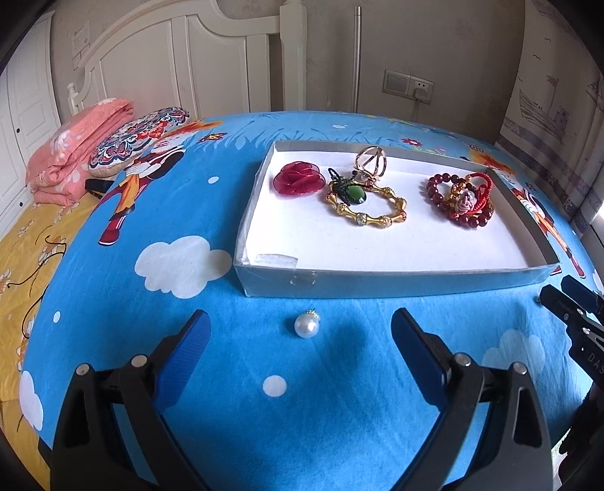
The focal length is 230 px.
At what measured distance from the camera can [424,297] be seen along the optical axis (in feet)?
0.467

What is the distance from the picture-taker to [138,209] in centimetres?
21.2

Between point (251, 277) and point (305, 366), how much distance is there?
0.058 metres

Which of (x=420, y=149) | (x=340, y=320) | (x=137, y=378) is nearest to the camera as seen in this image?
(x=137, y=378)

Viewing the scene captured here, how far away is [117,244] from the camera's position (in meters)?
0.177

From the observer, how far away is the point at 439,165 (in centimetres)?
23.6

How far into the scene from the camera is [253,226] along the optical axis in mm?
156

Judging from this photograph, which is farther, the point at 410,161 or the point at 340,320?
the point at 410,161

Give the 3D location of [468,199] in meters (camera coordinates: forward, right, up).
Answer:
(0.172, 0.155, 0.046)

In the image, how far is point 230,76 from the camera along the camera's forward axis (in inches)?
24.91

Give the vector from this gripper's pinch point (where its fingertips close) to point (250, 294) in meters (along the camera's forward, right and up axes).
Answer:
(0.010, -0.031, 0.007)

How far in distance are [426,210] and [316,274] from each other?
0.148 m

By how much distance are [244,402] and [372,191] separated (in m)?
0.204

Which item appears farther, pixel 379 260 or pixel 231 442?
pixel 379 260

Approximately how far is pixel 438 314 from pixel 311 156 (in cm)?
19.7

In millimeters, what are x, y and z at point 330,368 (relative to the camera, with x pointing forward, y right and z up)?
(115, 16, -65)

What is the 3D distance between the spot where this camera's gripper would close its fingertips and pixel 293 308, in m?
0.010

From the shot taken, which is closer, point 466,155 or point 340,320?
point 340,320

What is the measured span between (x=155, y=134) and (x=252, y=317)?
59.9cm

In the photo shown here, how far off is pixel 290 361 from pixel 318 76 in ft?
2.708

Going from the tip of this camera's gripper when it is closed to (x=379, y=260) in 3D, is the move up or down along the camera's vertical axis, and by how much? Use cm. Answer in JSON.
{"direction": "up", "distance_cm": 2.6}

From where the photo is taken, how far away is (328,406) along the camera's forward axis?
10.0 cm

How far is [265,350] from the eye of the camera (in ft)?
0.399

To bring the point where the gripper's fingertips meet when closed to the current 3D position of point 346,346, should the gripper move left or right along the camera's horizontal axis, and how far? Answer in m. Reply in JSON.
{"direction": "right", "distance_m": 0.026}

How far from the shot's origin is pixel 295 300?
14.4 centimetres

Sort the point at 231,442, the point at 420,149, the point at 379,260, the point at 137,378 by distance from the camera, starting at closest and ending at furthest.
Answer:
1. the point at 137,378
2. the point at 231,442
3. the point at 379,260
4. the point at 420,149

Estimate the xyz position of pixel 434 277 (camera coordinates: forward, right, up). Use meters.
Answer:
(0.120, 0.078, -0.017)
